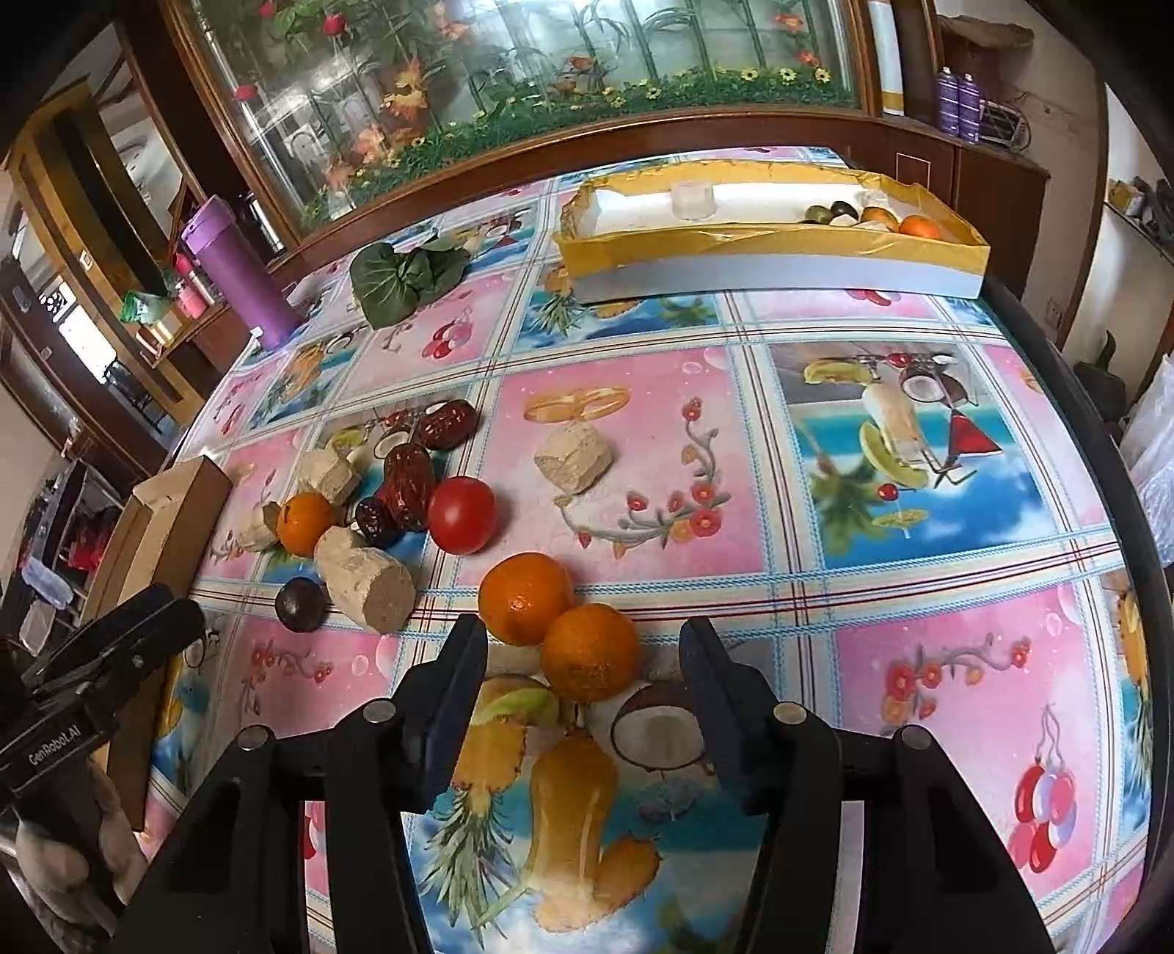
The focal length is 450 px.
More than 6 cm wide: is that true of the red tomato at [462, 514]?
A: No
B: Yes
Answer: A
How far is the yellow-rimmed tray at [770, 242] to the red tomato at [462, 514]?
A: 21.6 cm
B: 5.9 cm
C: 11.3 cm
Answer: A
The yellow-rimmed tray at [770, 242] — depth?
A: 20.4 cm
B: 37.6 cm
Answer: A
